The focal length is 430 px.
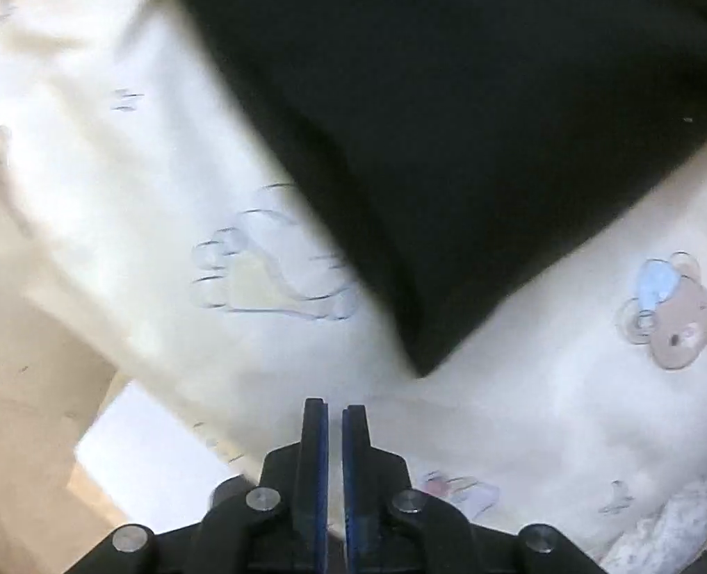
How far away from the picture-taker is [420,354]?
13.4cm

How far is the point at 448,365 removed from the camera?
0.452ft

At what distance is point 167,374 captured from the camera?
0.448 feet

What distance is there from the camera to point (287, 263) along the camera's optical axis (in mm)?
131

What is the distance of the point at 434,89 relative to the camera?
11.9 centimetres

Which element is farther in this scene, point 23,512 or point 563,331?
point 23,512

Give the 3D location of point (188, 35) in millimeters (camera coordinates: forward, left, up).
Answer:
(128, 59, 93)

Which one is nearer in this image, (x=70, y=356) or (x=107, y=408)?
(x=107, y=408)

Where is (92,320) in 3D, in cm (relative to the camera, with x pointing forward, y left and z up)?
(14.0, 9.8, -1.2)

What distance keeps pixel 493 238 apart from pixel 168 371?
0.115 metres

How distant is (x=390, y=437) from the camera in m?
0.138

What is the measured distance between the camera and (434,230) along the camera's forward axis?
12.1 centimetres

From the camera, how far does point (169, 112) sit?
128 millimetres

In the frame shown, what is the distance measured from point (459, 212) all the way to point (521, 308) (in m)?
0.043

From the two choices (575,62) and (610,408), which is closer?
(575,62)

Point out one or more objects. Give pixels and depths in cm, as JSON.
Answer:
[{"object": "white box", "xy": [148, 454], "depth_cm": 48.1}]

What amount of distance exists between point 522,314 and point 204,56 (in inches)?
5.59

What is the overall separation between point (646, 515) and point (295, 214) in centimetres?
21.1
